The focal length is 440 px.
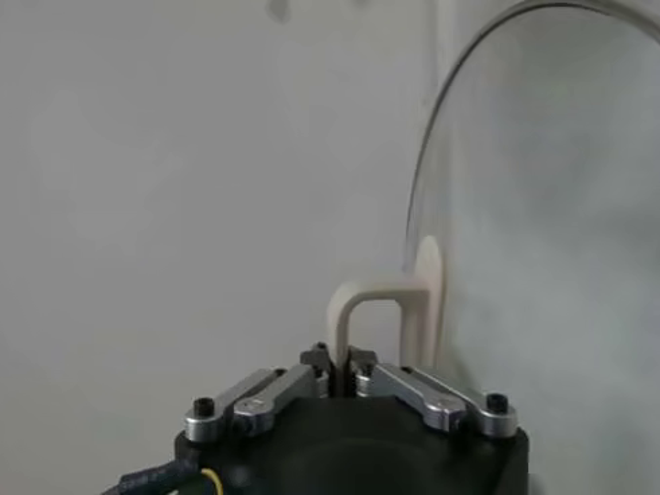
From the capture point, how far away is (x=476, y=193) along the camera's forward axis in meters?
0.464

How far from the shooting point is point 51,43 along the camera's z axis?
56.2 cm

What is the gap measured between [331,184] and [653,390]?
0.447 metres

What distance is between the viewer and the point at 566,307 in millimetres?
308

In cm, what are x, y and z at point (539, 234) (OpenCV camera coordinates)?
(15.8, -1.0, 33.8)

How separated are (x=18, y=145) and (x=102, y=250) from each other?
17.9 cm

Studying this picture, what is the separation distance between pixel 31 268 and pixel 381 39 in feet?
1.922

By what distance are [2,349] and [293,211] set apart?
0.492m

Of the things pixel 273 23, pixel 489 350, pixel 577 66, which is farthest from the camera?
pixel 273 23

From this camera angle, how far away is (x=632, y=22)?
0.226 meters

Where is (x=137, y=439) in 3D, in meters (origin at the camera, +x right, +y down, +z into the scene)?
(-0.306, 0.304, 0.684)

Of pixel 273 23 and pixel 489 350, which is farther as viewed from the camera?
pixel 273 23

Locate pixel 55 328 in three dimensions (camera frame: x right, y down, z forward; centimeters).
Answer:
(-41.2, 12.2, 64.2)

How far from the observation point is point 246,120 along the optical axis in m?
0.593

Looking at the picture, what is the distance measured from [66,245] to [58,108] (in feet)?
0.620

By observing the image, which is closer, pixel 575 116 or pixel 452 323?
pixel 575 116

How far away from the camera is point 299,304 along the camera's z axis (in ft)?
2.124

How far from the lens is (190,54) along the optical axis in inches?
22.54

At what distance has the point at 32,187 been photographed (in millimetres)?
598

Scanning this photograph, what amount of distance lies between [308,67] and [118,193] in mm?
312

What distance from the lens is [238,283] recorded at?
63.8 cm

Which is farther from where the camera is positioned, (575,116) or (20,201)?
(20,201)

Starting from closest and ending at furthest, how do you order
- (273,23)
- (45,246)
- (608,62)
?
1. (608,62)
2. (273,23)
3. (45,246)
